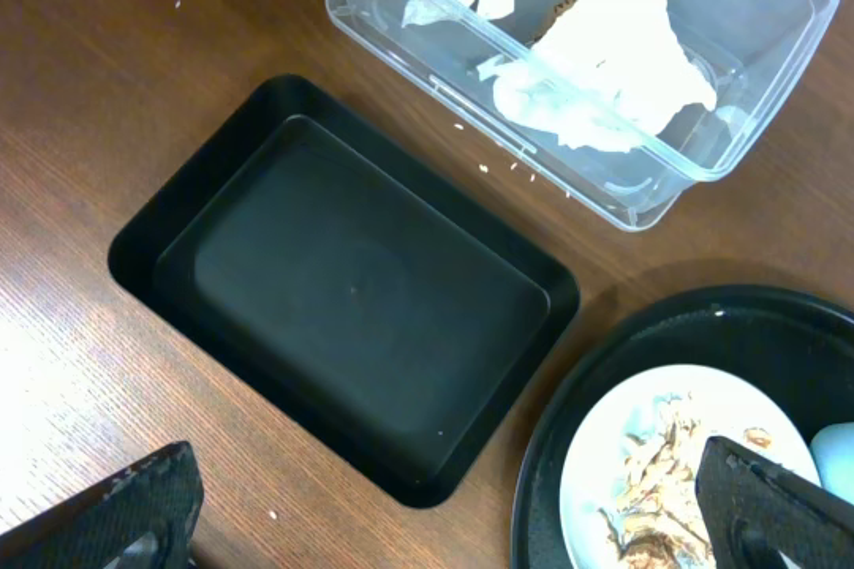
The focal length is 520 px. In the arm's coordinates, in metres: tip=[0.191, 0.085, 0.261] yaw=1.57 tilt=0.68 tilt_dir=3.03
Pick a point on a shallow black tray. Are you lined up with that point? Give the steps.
Shallow black tray: at (380, 307)
Spot straight below the gripper: (415, 418)
Error right in the image ≈ -0.028 m
Error up in the image ≈ 0.078 m
Image right, in the arm's axes = (cos(yaw), sin(yaw)) = (cos(1.57), sin(1.57)) = (0.001, 1.000)
Image up, in the arm's axes = (-sin(yaw), cos(yaw)) = (-1.000, 0.001)
Move = error right × image right + error up × image up = -0.028 × (0.001, 1.000) + 0.078 × (-1.000, 0.001) = (-0.078, -0.028) m
New position = tip + move = (0.191, 0.085) + (-0.078, -0.028) = (0.113, 0.057) m
Distance to move = √((-0.078)² + (-0.028)²) = 0.083 m
Lined up (within 0.02 m)? 0.083 ≥ 0.02, so no
